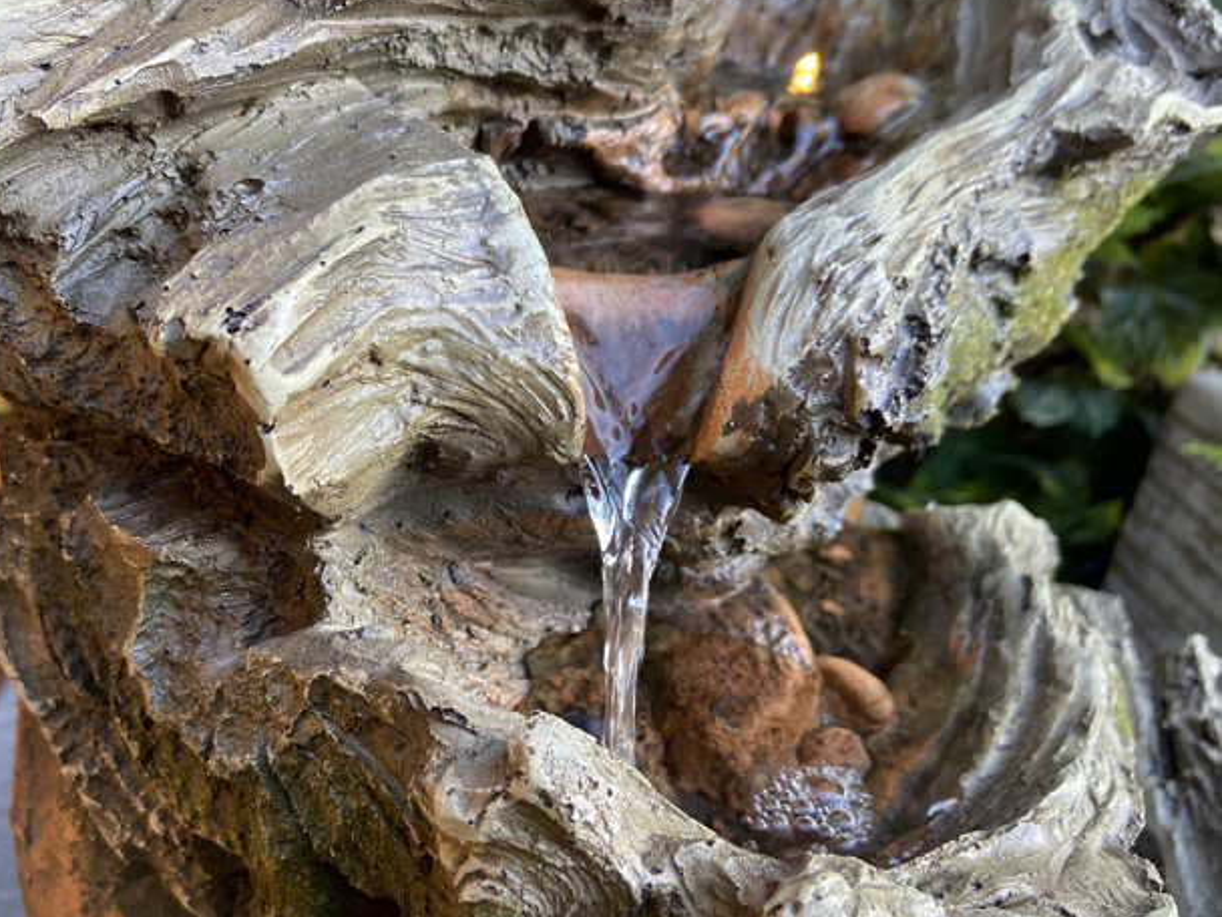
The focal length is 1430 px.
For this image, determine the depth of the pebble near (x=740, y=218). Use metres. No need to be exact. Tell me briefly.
Estimated at 0.41 meters.
